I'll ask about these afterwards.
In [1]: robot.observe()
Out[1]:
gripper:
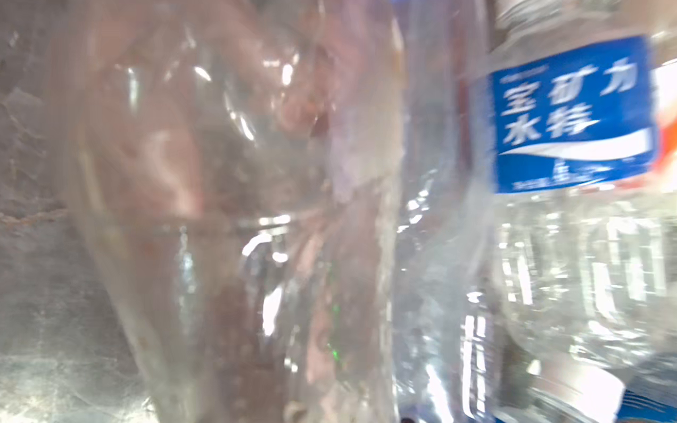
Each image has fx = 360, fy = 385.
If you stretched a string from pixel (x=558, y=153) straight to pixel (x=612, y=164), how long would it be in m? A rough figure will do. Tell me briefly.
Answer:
Straight line: 0.02 metres.
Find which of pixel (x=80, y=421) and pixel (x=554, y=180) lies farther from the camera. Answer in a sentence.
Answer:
Pixel (x=554, y=180), it's more distant.
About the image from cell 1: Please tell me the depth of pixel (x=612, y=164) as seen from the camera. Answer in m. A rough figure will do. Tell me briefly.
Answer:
Around 0.14 metres.
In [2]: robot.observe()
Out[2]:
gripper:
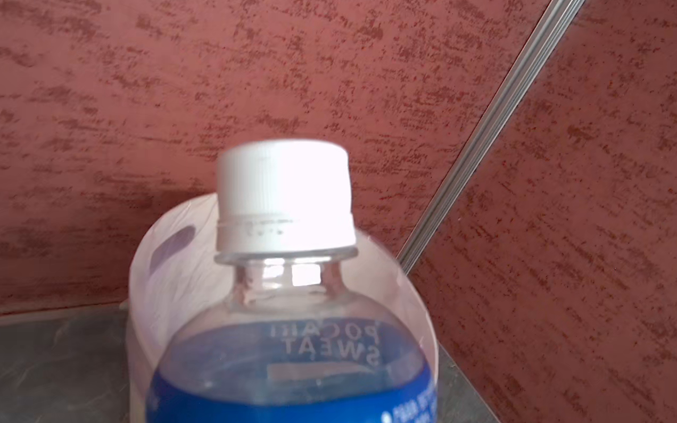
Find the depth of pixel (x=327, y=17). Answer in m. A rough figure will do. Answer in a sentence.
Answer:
The camera is 0.46 metres from pixel (x=327, y=17).
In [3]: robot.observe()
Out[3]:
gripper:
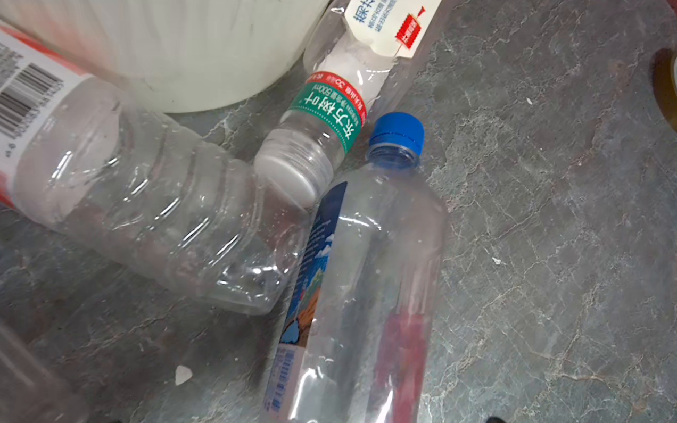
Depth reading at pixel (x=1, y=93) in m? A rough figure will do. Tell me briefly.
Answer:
Estimated at 0.12 metres.
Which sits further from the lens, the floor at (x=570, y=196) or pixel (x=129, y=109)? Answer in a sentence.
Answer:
The floor at (x=570, y=196) is further away.
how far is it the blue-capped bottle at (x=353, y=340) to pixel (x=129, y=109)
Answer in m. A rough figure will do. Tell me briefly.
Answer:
Roughly 0.13 metres in a straight line.
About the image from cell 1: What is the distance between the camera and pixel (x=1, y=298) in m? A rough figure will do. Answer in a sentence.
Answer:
It's 0.11 metres away.
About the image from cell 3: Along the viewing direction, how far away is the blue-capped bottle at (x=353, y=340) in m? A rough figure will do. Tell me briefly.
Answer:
0.15 metres or so.
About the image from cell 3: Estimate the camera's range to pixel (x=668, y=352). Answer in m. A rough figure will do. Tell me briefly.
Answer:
About 0.31 metres.
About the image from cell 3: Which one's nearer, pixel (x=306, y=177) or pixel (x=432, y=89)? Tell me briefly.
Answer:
Pixel (x=306, y=177).
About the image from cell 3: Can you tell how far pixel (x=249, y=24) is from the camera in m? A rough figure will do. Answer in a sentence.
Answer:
I'd estimate 0.16 metres.
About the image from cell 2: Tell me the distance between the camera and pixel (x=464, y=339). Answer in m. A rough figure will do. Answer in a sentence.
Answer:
That's 0.82 metres.
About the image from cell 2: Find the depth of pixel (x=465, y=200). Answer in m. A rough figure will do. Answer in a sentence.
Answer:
It's roughly 0.82 metres from the lens.
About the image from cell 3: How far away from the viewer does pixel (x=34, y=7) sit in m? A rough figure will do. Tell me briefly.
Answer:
0.13 metres from the camera.
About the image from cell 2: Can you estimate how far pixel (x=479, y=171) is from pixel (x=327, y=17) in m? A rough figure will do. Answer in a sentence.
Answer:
That's roughly 0.48 metres.
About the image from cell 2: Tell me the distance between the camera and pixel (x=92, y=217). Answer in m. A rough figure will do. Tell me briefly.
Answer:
0.45 metres from the camera.
